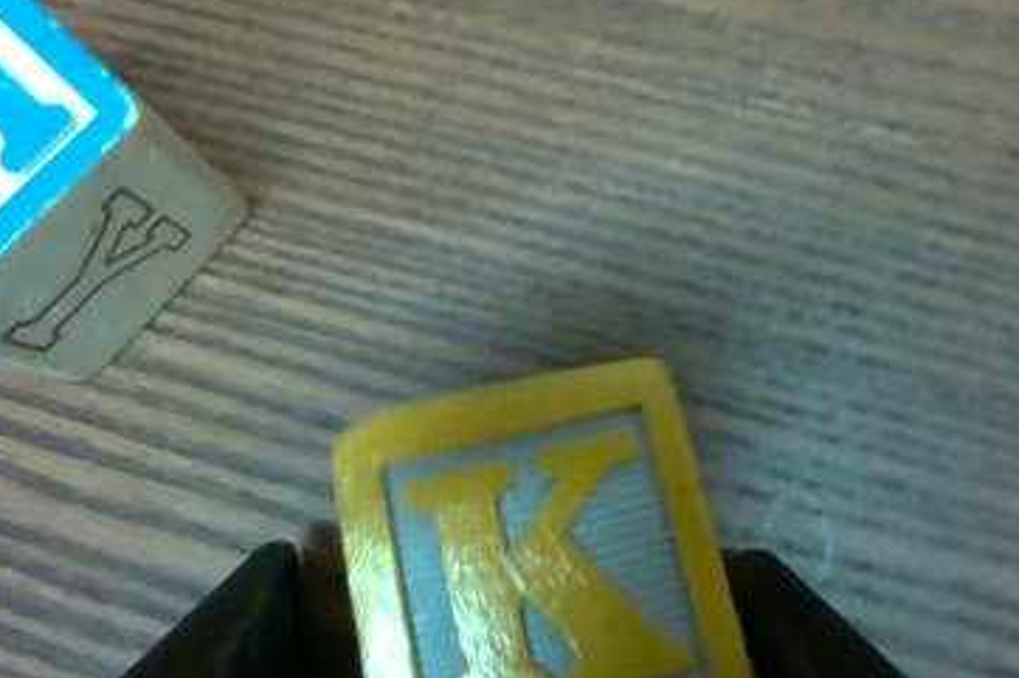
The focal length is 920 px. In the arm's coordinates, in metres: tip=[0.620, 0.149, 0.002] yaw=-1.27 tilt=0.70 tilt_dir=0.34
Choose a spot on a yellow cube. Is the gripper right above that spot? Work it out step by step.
Yellow cube: at (547, 625)
Spot straight below the gripper: (541, 595)
Error right in the image ≈ 0.001 m
Error up in the image ≈ 0.000 m
Image right, in the arm's axes = (cos(yaw), sin(yaw)) = (cos(-1.27), sin(-1.27)) = (0.296, -0.955)
Image up, in the arm's axes = (-sin(yaw), cos(yaw)) = (0.955, 0.296)
Move = error right × image right + error up × image up = 0.001 × (0.296, -0.955) + 0.000 × (0.955, 0.296) = (0.000, -0.001) m
New position = tip + move = (0.620, 0.149) + (0.000, -0.001) = (0.620, 0.148) m
Distance to move = √(0.000² + (-0.001)²) = 0.001 m
Lined up (within 0.02 m)? 0.001 < 0.02, so yes
